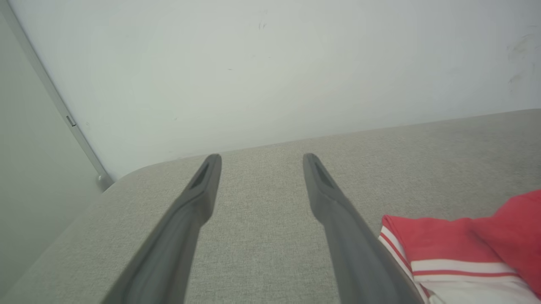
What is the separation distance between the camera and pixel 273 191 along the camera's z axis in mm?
320

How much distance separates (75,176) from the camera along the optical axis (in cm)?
67.7

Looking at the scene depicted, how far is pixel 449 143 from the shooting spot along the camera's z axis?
354mm

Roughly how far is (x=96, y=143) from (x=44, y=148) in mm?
151

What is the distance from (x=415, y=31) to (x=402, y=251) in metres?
0.597

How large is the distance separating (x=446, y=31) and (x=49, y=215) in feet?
4.127

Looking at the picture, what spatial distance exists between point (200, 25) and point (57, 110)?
548 mm

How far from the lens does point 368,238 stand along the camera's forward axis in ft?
0.197

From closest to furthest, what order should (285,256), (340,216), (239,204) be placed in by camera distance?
(340,216) < (285,256) < (239,204)

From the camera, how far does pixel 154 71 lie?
0.605 m

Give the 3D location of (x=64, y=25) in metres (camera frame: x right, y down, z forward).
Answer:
(-0.581, -0.339, 0.543)

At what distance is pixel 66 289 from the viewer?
0.230 m

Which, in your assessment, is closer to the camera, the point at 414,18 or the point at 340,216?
the point at 340,216

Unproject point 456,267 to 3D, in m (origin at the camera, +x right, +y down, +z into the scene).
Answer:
(0.164, 0.108, 0.171)

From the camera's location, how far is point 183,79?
613 mm

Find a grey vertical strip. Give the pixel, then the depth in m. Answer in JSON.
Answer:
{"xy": [63, 114], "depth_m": 0.649}

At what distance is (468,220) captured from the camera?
0.197 metres
